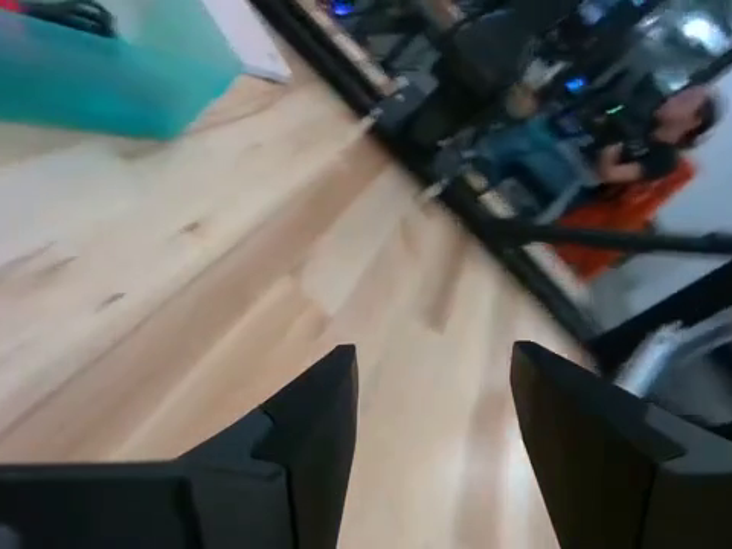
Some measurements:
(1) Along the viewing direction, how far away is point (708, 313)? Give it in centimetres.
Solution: 55.4 cm.
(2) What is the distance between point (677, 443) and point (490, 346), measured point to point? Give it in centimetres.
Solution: 41.6 cm.
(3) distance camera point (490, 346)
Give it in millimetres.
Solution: 465 mm.
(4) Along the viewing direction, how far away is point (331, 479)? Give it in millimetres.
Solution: 78 mm.
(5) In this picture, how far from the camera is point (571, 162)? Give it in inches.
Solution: 86.3 in.
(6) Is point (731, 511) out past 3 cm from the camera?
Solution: Yes.
